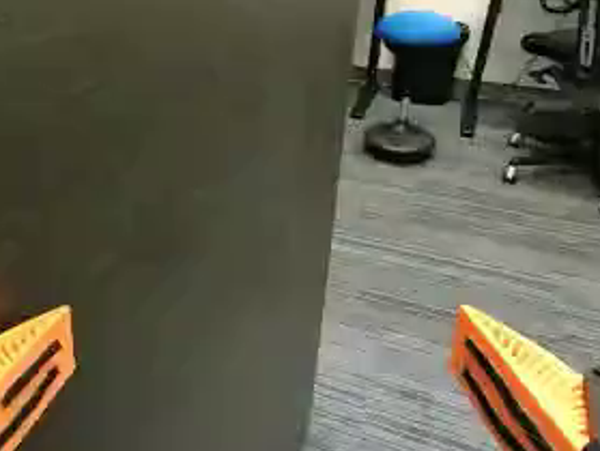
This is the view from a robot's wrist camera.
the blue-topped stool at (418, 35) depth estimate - 1.98 meters
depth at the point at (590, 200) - 2.13 meters
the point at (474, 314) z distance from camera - 0.18 meters
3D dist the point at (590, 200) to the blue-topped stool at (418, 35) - 0.94 meters
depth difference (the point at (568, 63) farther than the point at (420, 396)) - 0.74 meters
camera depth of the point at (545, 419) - 0.14 meters
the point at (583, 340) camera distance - 1.49 meters
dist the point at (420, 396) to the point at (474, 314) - 1.20 meters
